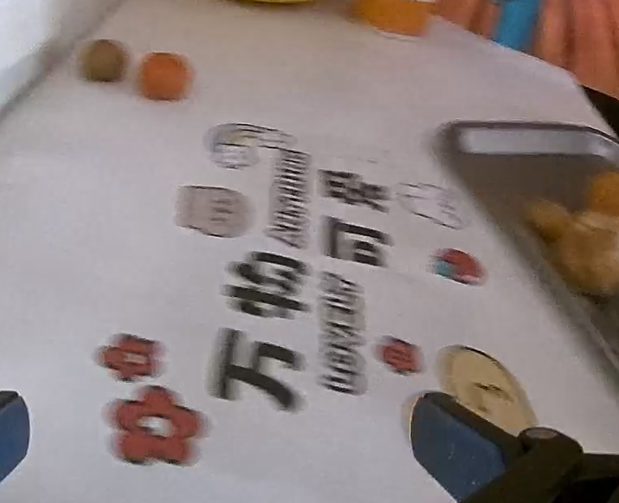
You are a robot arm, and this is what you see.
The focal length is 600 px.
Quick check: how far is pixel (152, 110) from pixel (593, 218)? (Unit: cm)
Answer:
26.6 cm
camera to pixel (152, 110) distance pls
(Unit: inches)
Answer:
13.6 in
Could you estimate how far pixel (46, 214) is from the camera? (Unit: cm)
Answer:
25.3 cm
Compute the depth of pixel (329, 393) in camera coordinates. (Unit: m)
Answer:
0.224 m
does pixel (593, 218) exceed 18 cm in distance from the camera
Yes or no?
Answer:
yes
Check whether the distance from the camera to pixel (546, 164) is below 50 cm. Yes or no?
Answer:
yes
